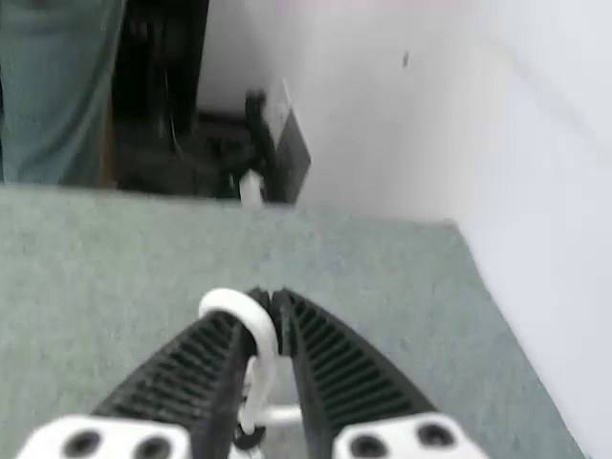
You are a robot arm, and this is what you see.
The spot at pixel <135, 382> sits 0.09 m from the camera.
Of the spot at pixel <403, 128> and the spot at pixel <189, 188>, the shallower in depth is the spot at pixel <403, 128>.
From the viewpoint of this photo, the spot at pixel <220, 259> is 0.51 m away.
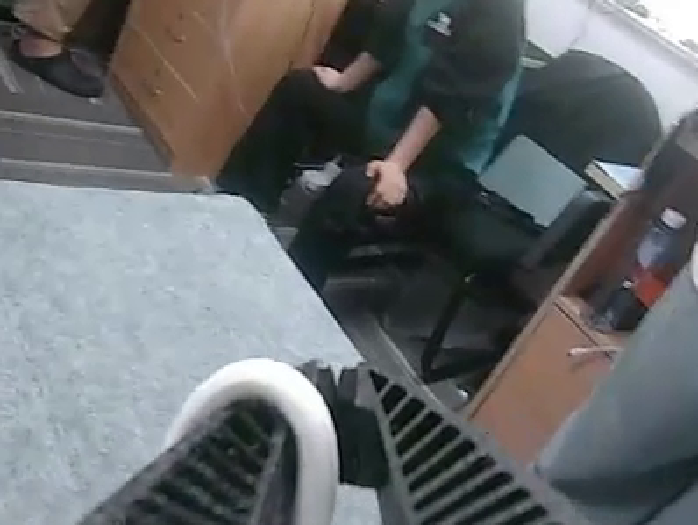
The spot at pixel <163, 330> sits 0.65 m from the camera.
Of the spot at pixel <462, 325> and the spot at pixel <20, 460>, the shallower in depth is the spot at pixel <20, 460>.
From the viewpoint of this photo, the spot at pixel <181, 43> is 1.99 m away.
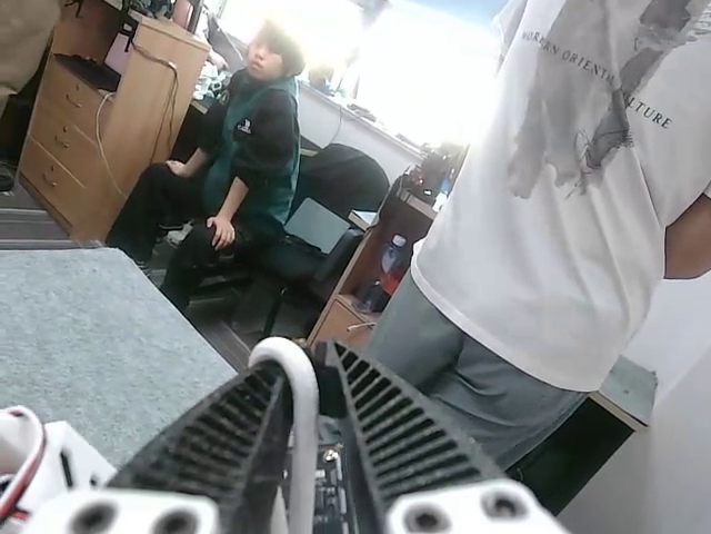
The spot at pixel <578, 255> sits 0.71 m from the camera.
Of the spot at pixel <436, 166> and the spot at pixel <648, 294>, the shallower in depth is the spot at pixel <648, 294>.
From the viewpoint of this photo, the spot at pixel <240, 128> is 1.59 m away.
